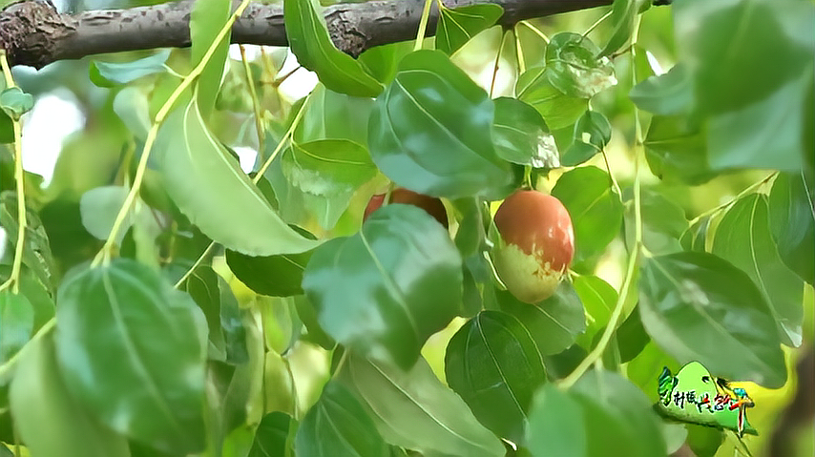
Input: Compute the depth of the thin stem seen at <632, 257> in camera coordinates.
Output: 29.4 centimeters.
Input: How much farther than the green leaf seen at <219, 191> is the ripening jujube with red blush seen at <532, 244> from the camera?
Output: 6.0 centimeters.
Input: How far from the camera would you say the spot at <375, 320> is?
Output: 24.4 centimeters.
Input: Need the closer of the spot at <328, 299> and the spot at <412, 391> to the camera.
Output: The spot at <328, 299>.
